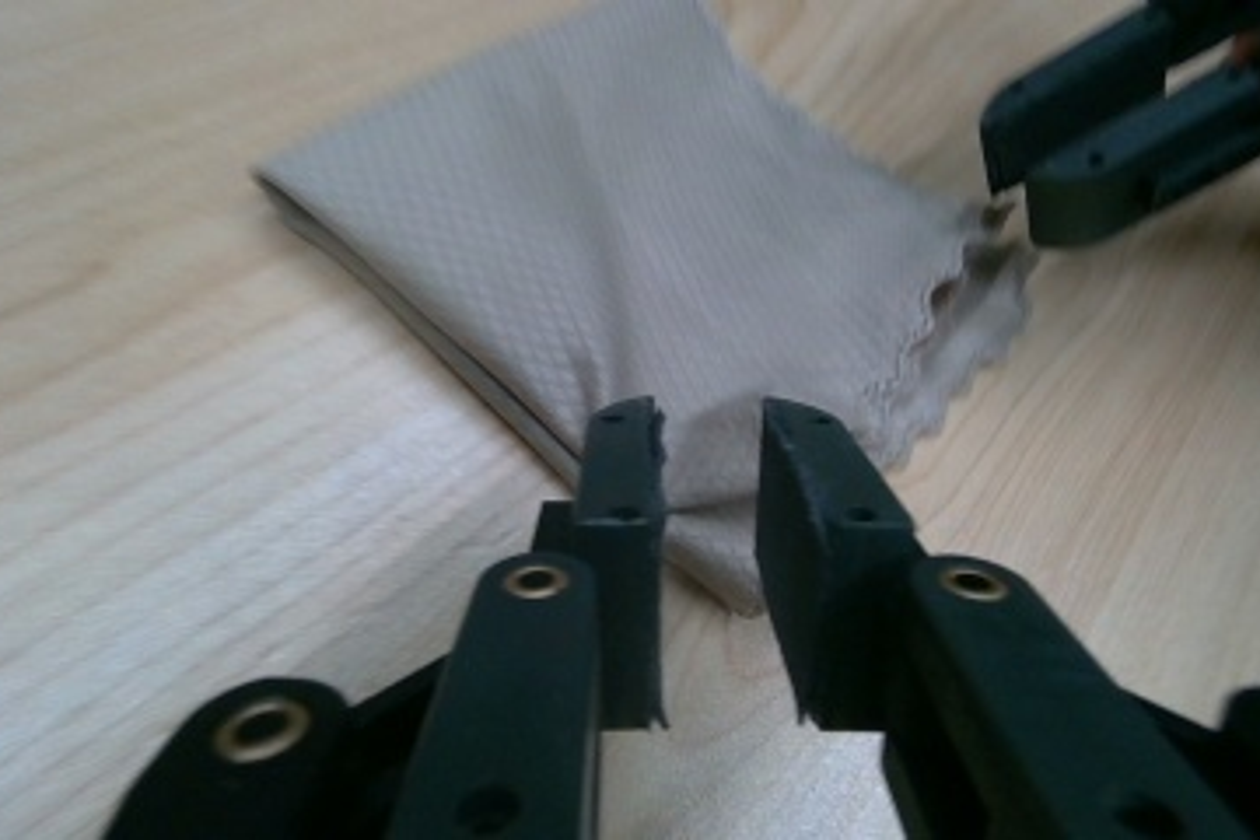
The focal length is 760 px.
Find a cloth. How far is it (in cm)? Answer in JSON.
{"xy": [600, 215], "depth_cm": 16.9}
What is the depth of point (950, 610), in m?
0.064
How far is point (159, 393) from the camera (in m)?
0.126
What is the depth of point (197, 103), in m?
0.159
